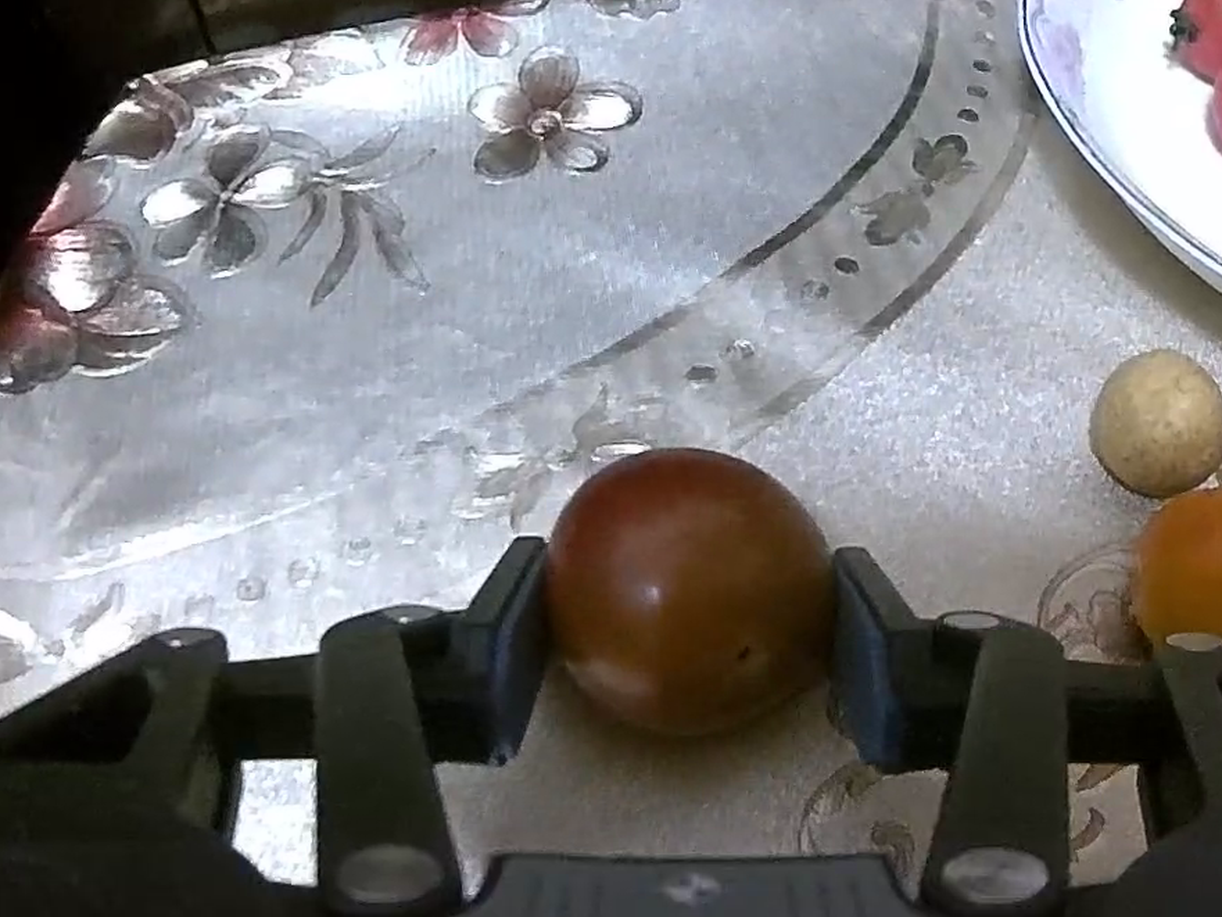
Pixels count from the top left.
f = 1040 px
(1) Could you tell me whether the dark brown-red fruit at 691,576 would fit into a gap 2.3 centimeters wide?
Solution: no
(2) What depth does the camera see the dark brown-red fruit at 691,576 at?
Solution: It's 0.127 meters away.
